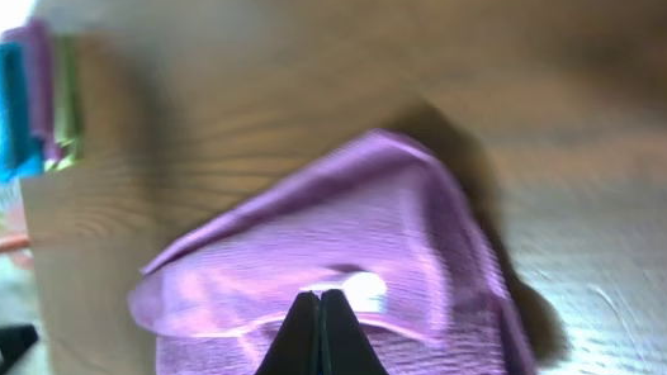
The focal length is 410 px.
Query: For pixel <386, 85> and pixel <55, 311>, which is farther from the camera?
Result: I think pixel <55, 311>.
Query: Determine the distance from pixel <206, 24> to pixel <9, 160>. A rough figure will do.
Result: roughly 330mm
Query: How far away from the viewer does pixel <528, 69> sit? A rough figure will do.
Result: Roughly 140mm.
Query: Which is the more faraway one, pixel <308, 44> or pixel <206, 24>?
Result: Pixel <206, 24>, it's more distant.
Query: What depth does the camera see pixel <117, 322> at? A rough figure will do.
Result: It's roughly 476mm from the lens.
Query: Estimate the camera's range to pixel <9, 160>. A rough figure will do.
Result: Its depth is about 433mm.
